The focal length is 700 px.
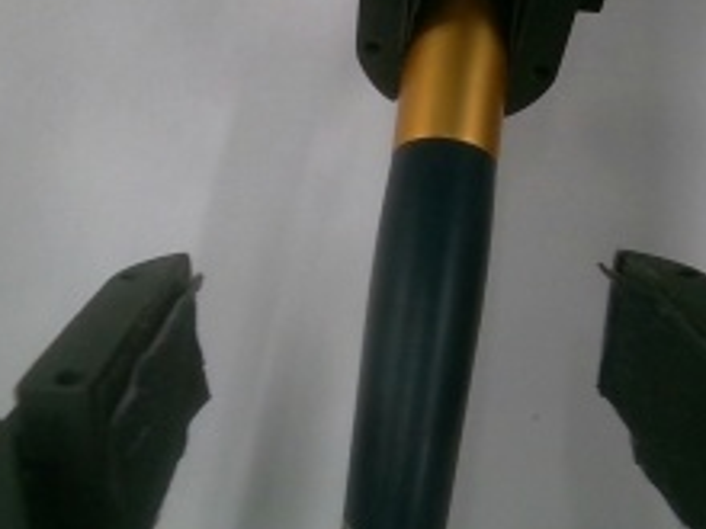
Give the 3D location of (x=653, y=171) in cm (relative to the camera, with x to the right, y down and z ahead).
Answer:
(7.5, -2.3, 17.6)

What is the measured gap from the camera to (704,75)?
0.185 meters

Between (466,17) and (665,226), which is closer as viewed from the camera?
(466,17)

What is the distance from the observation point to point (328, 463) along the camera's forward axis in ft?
0.491

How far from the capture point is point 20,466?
6.4 cm

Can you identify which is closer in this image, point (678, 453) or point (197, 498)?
point (678, 453)

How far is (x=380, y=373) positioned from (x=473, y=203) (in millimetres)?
31

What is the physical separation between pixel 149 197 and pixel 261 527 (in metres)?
0.078

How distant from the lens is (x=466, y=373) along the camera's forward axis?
8.7 cm

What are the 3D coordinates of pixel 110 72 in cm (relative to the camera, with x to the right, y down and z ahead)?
(-6.1, -4.8, 17.1)

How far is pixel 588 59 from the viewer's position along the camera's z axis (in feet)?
0.604

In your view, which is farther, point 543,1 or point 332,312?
point 332,312

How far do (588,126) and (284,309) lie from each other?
90 mm

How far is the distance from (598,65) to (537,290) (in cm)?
6.5

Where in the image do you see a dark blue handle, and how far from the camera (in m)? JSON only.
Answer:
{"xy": [421, 354], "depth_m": 0.086}

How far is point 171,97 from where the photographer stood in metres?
0.171

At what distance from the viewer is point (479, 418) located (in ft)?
0.509

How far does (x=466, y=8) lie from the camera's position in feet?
0.362
